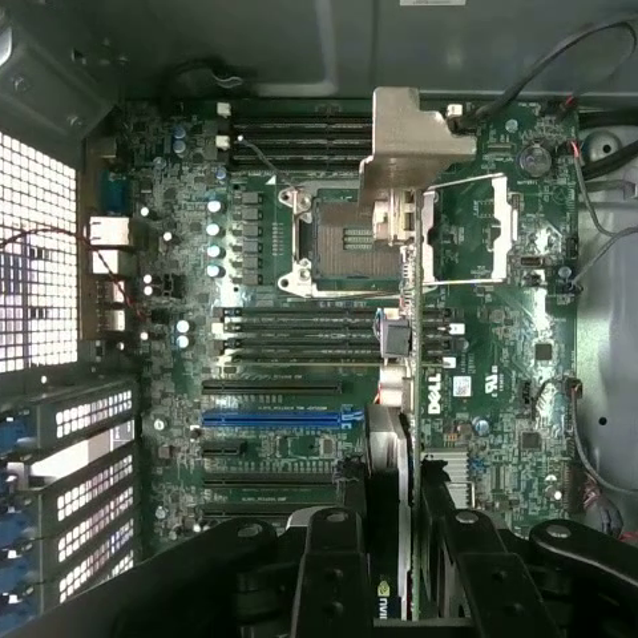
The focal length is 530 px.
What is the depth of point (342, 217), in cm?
33.7
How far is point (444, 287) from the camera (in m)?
0.339
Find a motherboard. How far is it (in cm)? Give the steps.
Location: (277, 338)
Opposite edges: (138, 328), (574, 312)
Size in the image = √((574 − 138)² + (328 − 312)²) = 436 px
Real size ≈ 28.4 cm
Distance from the camera = focal length × real size / size in the image = 530 × 28.4 / 436 = 34.5 cm
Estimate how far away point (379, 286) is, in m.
0.339
